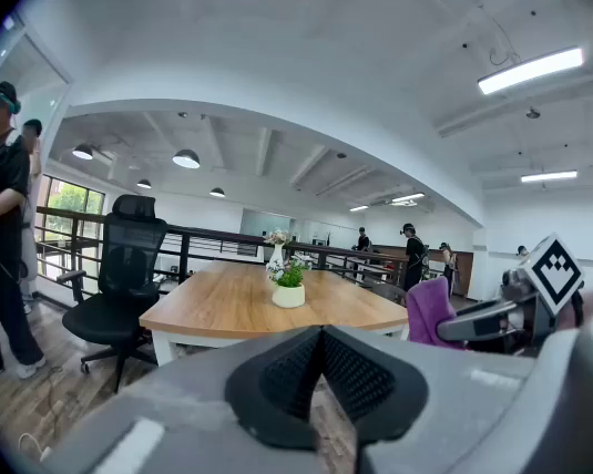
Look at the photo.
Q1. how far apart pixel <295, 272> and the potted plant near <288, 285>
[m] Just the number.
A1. 0.051

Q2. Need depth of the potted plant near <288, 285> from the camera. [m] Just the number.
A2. 0.601

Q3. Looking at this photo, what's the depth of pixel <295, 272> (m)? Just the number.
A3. 0.613

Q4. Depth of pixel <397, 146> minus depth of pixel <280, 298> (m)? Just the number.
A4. 1.281

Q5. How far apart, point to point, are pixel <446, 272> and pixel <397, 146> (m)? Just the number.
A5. 3.420

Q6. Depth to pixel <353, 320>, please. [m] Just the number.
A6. 0.534

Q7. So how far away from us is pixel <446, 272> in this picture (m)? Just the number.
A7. 3.146

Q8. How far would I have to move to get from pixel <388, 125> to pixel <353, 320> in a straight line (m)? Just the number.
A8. 2.502

